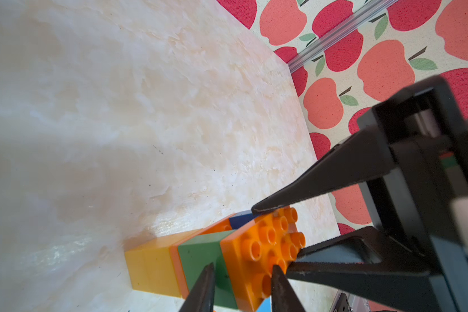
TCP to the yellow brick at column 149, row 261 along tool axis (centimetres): 3
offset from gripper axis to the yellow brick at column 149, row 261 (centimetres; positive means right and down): [-7, +4]
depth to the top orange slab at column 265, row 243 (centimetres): 10
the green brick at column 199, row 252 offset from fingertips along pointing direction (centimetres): 1
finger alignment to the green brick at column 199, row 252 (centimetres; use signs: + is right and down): [-2, +0]
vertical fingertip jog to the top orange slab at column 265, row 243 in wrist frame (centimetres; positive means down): -1
